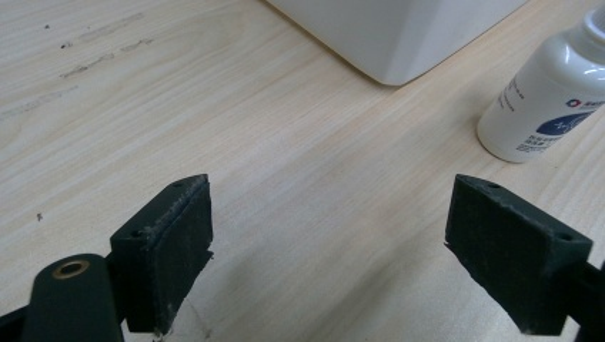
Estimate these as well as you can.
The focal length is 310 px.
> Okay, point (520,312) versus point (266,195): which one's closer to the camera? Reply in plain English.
Of the two, point (520,312) and point (266,195), the one nearest the camera is point (520,312).
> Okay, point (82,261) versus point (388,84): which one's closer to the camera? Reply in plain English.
Of the two, point (82,261) and point (388,84), the one nearest the camera is point (82,261).
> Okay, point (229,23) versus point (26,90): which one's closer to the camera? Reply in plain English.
Of the two, point (229,23) and point (26,90), the one nearest the camera is point (26,90).
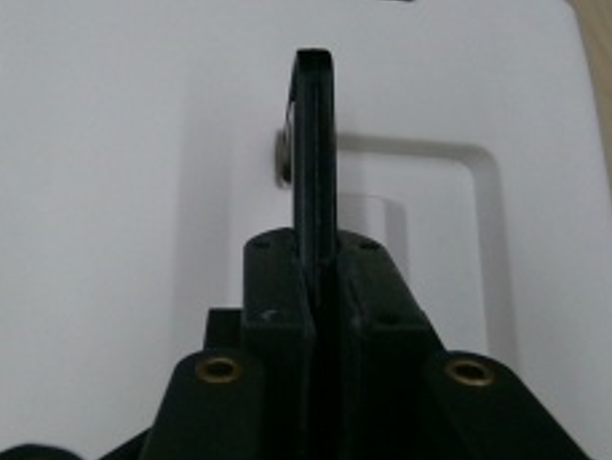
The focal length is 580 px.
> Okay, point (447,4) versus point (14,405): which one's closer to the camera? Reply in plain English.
Of the two, point (447,4) and point (14,405), the one nearest the camera is point (14,405).
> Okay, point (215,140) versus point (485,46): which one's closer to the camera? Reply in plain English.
Of the two, point (215,140) and point (485,46), the one nearest the camera is point (215,140).
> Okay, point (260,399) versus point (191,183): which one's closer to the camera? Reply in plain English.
Of the two, point (260,399) and point (191,183), the one nearest the camera is point (260,399).
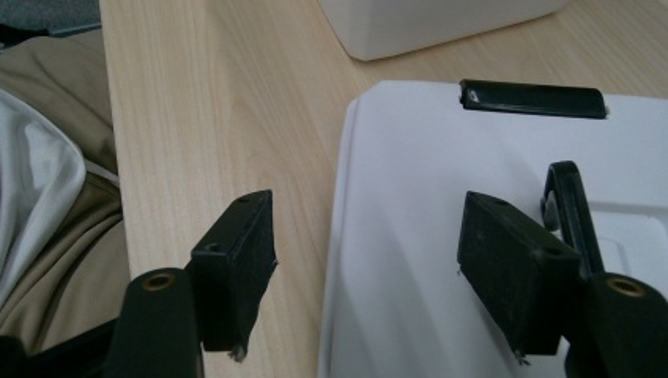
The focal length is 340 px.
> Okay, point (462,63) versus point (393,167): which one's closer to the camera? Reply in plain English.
Of the two, point (462,63) and point (393,167), the one nearest the camera is point (393,167).
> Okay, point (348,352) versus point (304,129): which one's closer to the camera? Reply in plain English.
Of the two, point (348,352) and point (304,129), the one nearest the camera is point (348,352).
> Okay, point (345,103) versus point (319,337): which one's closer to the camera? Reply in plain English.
Of the two, point (345,103) and point (319,337), the one nearest the camera is point (319,337).
